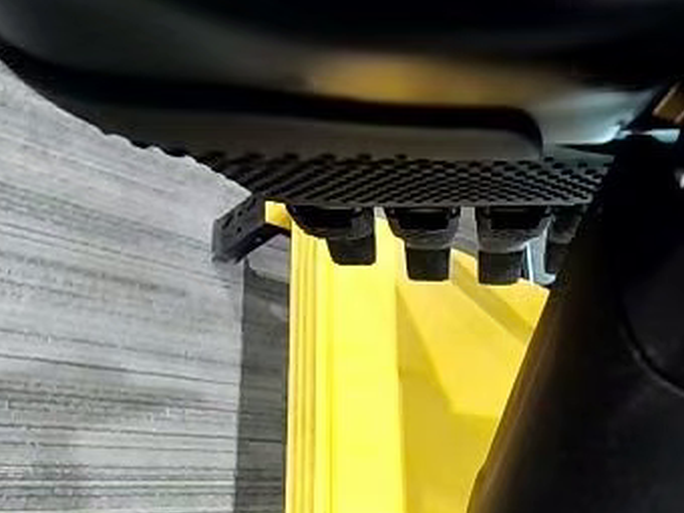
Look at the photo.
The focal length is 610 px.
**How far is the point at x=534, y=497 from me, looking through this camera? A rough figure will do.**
Roughly 7 cm.

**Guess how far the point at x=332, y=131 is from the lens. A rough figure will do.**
Roughly 7 cm.

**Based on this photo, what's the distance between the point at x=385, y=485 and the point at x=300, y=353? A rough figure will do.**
Roughly 14 cm.

